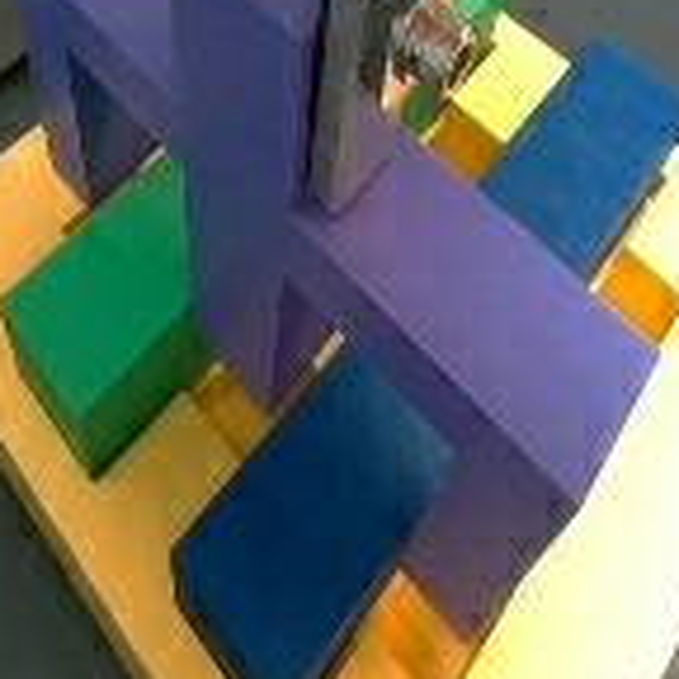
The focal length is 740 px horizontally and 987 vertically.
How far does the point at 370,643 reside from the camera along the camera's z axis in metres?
0.200

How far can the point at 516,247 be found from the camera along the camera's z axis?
0.479 feet

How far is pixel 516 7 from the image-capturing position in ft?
1.298

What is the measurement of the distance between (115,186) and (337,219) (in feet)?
0.354

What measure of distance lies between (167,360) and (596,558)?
0.409ft

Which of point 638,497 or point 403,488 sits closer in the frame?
point 403,488

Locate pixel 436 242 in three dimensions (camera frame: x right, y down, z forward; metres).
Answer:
(0.018, -0.014, 0.144)

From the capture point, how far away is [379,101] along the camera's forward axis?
0.121 m

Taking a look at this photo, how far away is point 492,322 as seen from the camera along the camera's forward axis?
0.139 meters

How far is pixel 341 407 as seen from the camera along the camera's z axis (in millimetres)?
193

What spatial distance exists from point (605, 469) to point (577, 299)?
0.322 ft

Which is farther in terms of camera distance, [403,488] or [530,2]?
[530,2]

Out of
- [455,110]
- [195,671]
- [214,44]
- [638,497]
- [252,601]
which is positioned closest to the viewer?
[214,44]

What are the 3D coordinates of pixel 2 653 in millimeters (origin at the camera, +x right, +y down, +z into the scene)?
(-108, 76, 232)

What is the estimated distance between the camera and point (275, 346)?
0.175 m

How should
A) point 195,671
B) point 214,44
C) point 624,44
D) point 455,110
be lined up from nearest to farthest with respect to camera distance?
point 214,44
point 195,671
point 455,110
point 624,44

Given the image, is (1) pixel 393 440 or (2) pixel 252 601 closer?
(2) pixel 252 601

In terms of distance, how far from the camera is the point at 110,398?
0.190m

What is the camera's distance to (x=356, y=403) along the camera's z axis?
0.637 feet

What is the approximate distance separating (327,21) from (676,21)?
13.91 inches

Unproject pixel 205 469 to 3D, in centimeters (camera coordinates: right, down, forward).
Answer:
(-3.9, 2.8, 21.2)

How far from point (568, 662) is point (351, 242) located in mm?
113

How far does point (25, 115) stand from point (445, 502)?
0.845 ft
